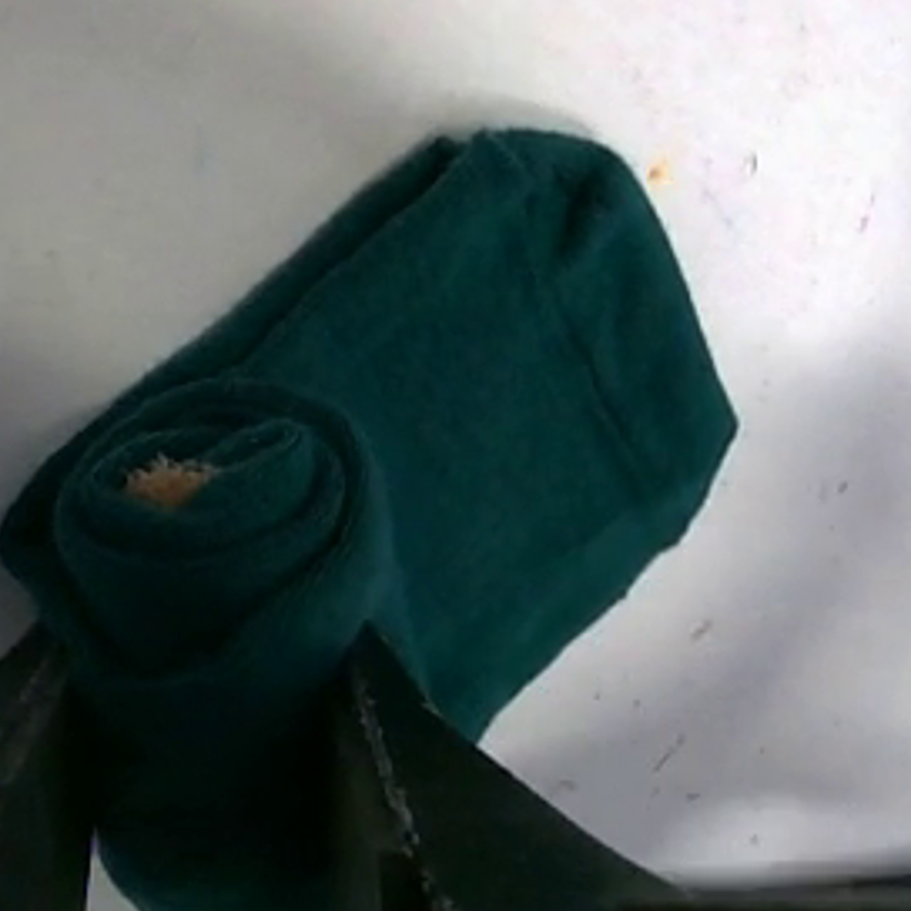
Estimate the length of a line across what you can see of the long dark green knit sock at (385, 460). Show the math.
Physical span ~ 10.7 cm
Opposite edges: (115, 874), (592, 145)
Apparent span = sqrt((592 - 115)**2 + (874 - 145)**2) = 871 px
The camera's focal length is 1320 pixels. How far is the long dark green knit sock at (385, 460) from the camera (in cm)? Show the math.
Distance = focal length * physical span / apparent span = 1320 * 10.7 / 871 = 16.2 cm
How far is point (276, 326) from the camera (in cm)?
15.3
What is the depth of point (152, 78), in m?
0.133
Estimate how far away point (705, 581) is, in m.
0.233
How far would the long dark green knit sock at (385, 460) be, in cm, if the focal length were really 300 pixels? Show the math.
Distance = focal length * physical span / apparent span = 300 * 10.7 / 871 = 3.7 cm
